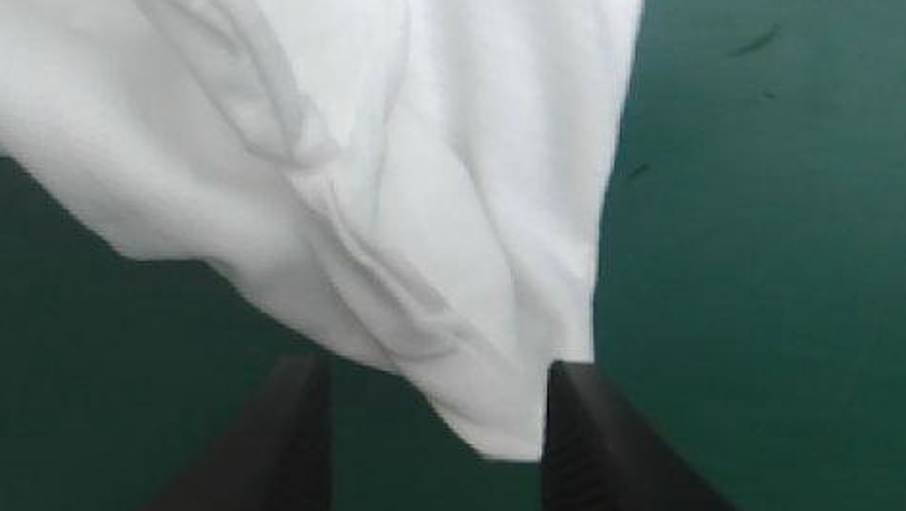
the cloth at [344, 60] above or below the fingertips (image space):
above
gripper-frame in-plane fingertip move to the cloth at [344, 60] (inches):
0.6 to the left; 1.5 up
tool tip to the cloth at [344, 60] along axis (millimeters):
40
